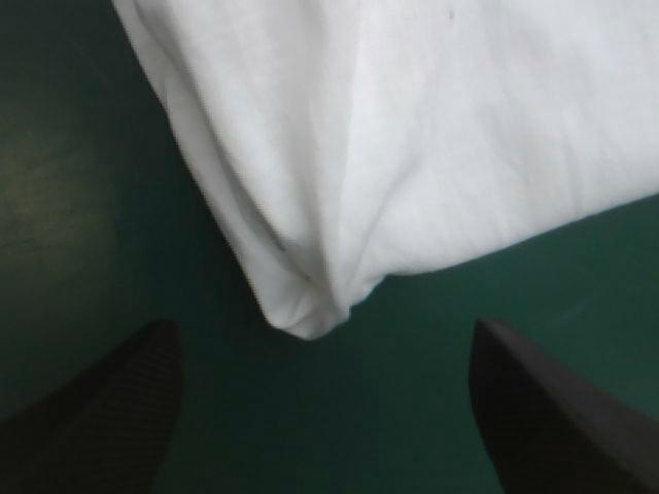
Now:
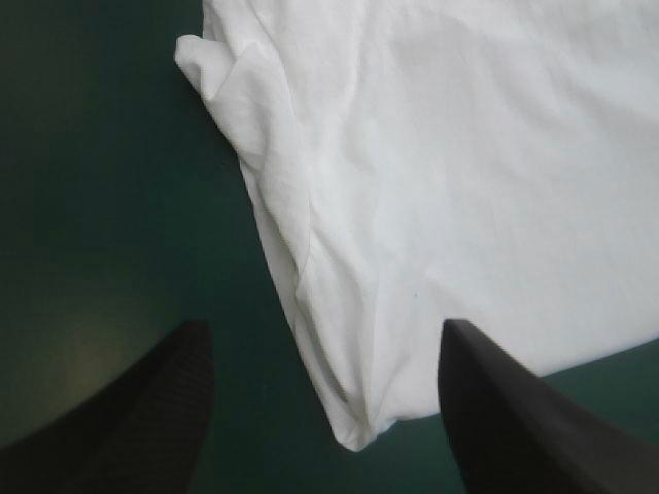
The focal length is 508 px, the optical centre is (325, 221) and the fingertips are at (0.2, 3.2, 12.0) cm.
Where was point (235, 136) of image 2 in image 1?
out of view
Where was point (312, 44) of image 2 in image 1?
out of view
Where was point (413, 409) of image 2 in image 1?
[418, 256]
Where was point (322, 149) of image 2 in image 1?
out of view
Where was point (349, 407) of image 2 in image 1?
[292, 259]
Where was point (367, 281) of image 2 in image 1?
out of view
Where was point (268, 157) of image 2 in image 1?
out of view
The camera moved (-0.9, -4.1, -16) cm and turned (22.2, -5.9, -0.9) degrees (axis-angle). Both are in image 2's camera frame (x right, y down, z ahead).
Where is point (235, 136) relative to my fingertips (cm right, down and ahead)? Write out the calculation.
In image 1: out of view, so can't triangulate
Depth by eye ≈ 30.3 cm
Right of the camera = (x - centre x) * depth / focal length = (235 - 325) * 30.3 / 508 = -5.4 cm
Down from the camera = (y - centre y) * depth / focal length = (136 - 221) * 30.3 / 508 = -5.1 cm
Offset = (right, down, depth) - fingertips = (-5.4, -5.1, 30.3) - (0.2, 3.2, 12.0) = (-5.6, -8.3, 18.3) cm
Would the fingertips close on that exact spot? no
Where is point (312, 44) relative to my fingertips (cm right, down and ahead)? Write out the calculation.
In image 1: out of view, so can't triangulate
Depth by eye ≈ 31.4 cm
Right of the camera = (x - centre x) * depth / focal length = (312 - 325) * 31.4 / 508 = -0.8 cm
Down from the camera = (y - centre y) * depth / focal length = (44 - 221) * 31.4 / 508 = -10.9 cm
Offset = (right, down, depth) - fingertips = (-0.8, -10.9, 31.4) - (0.2, 3.2, 12.0) = (-1.0, -14.1, 19.4) cm
Would the fingertips close on that exact spot? no
